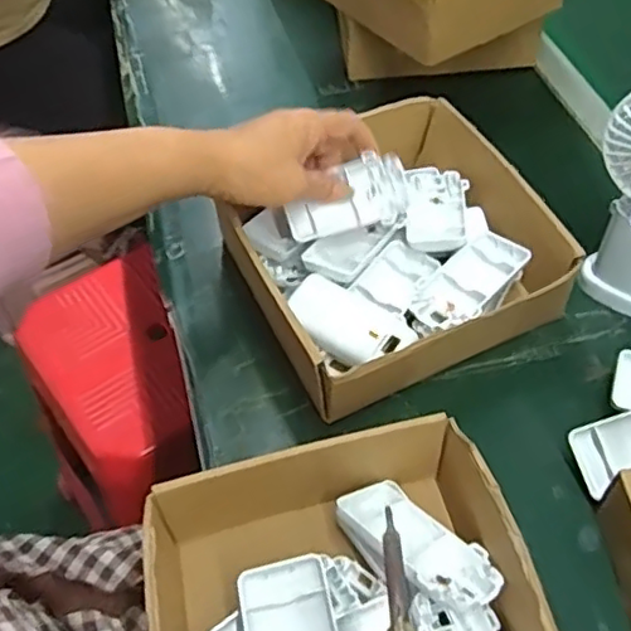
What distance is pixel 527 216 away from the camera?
53.7 cm

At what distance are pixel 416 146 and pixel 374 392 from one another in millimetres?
236

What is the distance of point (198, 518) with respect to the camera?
16.73 inches

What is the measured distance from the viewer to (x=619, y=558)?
0.418 m

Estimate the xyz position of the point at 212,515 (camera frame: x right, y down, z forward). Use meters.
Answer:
(-0.060, 0.116, 0.430)

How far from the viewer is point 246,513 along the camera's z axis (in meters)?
0.439

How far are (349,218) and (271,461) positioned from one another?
0.212 m

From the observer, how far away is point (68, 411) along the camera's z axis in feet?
2.717

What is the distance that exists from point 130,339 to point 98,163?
0.475 m

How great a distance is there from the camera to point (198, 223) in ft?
2.008

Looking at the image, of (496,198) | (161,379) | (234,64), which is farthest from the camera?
(161,379)

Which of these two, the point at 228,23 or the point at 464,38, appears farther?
the point at 228,23

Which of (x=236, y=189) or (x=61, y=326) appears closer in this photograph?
(x=236, y=189)

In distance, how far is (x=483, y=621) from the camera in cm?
38.9

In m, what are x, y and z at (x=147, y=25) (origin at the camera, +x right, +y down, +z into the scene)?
(-0.186, -0.323, 0.803)

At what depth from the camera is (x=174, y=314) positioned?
0.553 metres

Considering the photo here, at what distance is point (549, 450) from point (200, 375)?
247 mm

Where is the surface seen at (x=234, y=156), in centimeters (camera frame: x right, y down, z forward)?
(-5.1, -10.2, 46.1)

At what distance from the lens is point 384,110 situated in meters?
0.595

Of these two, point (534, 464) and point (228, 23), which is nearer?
point (534, 464)

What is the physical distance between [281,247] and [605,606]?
31.6 cm

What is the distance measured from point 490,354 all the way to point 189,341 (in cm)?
22.1

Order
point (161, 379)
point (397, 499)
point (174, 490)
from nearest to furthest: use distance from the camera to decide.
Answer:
point (174, 490) < point (397, 499) < point (161, 379)
